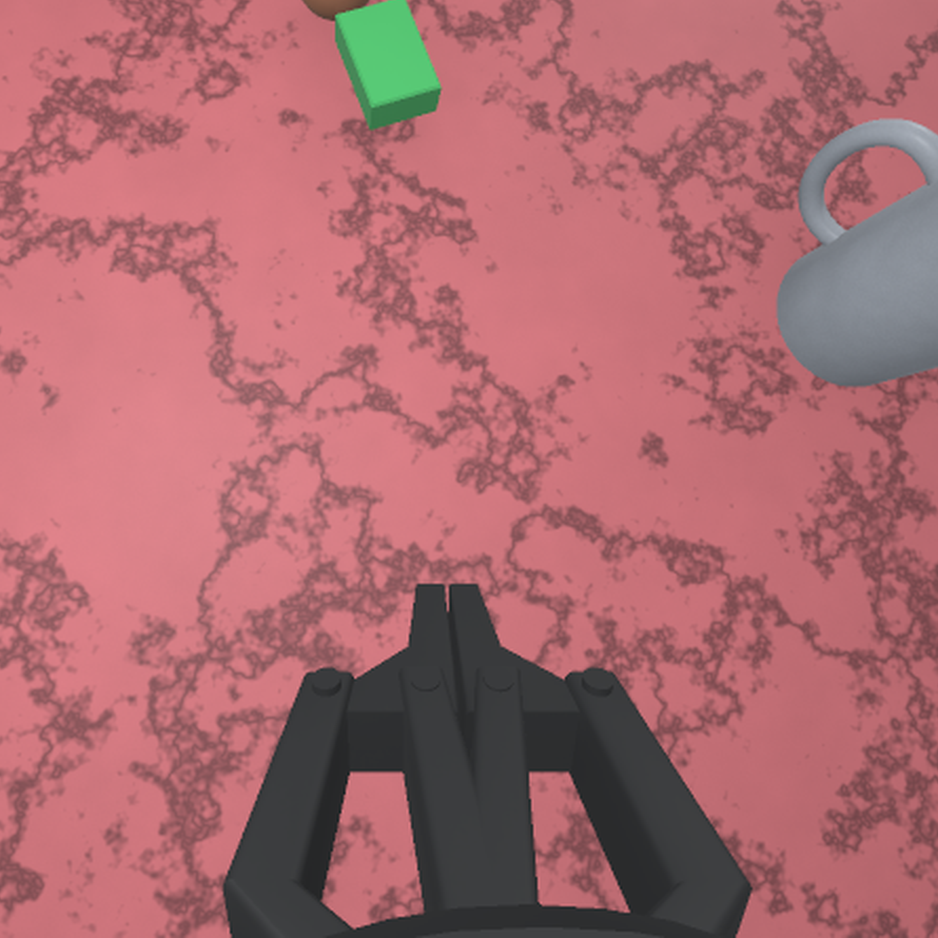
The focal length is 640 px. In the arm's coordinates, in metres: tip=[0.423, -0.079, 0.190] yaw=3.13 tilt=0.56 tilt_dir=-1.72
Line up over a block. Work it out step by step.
Block: at (386, 62)
Where the gripper would land: (387, 564)
Gap right in the image ≈ -0.001 m
Gap up in the image ≈ 0.232 m
Image right, in the arm's axes = (cos(yaw), sin(yaw)) = (cos(3.13), sin(3.13)) = (-1.000, 0.012)
Image up, in the arm's axes = (-sin(yaw), cos(yaw)) = (-0.012, -1.000)
Move = gap right × image right + gap up × image up = -0.001 × (-1.000, 0.012) + 0.232 × (-0.012, -1.000) = (-0.002, -0.232) m
New position = tip + move = (0.423, -0.079) + (-0.002, -0.232) = (0.421, -0.311) m
Distance to move = √((-0.002)² + (-0.232)²) = 0.232 m
Lined up before moving (within 0.02 m)? 0.232 ≥ 0.02, so no
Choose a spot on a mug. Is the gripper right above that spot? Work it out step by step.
Mug: at (928, 260)
Where the gripper would land: (387, 564)
Gap right in the image ≈ 0.194 m
Gap up in the image ≈ 0.113 m
Image right, in the arm's axes = (cos(yaw), sin(yaw)) = (cos(3.13), sin(3.13)) = (-1.000, 0.012)
Image up, in the arm's axes = (-sin(yaw), cos(yaw)) = (-0.012, -1.000)
Move = gap right × image right + gap up × image up = 0.194 × (-1.000, 0.012) + 0.113 × (-0.012, -1.000) = (-0.195, -0.111) m
New position = tip + move = (0.423, -0.079) + (-0.195, -0.111) = (0.228, -0.190) m
Distance to move = √((-0.195)² + (-0.111)²) = 0.224 m
Lined up (within 0.02 m)? 0.224 ≥ 0.02, so no
